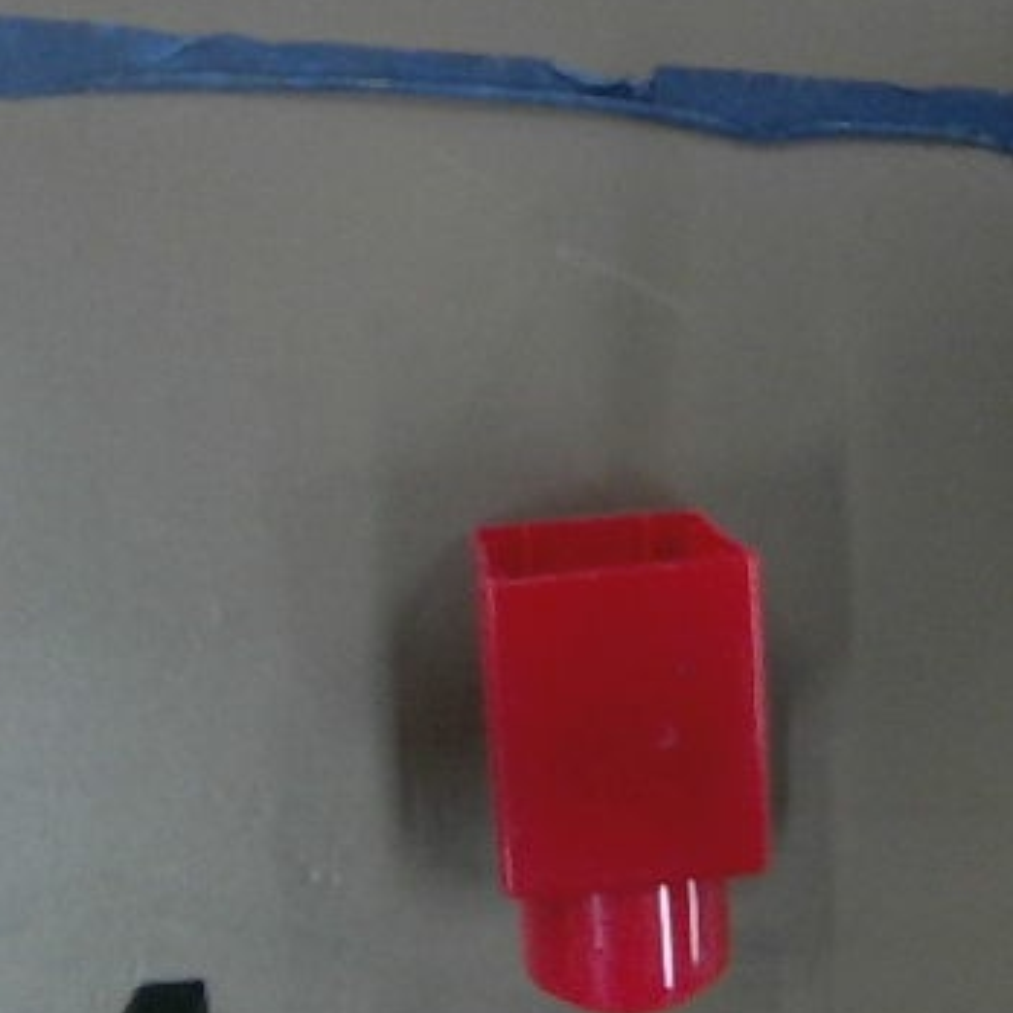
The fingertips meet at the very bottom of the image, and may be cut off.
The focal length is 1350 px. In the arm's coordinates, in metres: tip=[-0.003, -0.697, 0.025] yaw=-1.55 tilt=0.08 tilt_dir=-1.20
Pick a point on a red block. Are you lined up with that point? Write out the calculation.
Red block: at (621, 621)
Spot straight below the gripper: (614, 1005)
Error right in the image ~ 0.000 m
Error up in the image ~ 0.047 m
Image right, in the arm's axes = (cos(yaw), sin(yaw)) = (cos(-1.55), sin(-1.55)) = (0.021, -1.000)
Image up, in the arm's axes = (-sin(yaw), cos(yaw)) = (1.000, 0.021)
Move = error right * image right + error up * image up = 0.000 * (0.021, -1.000) + 0.047 * (1.000, 0.021) = (0.047, 0.001) m
New position = tip + move = (-0.003, -0.697) + (0.047, 0.001) = (0.044, -0.696) m
Length of the move = sqrt(0.047**2 + 0.001**2) = 0.047 m
Lined up (within 0.02 m)? 0.047 >= 0.02, so no
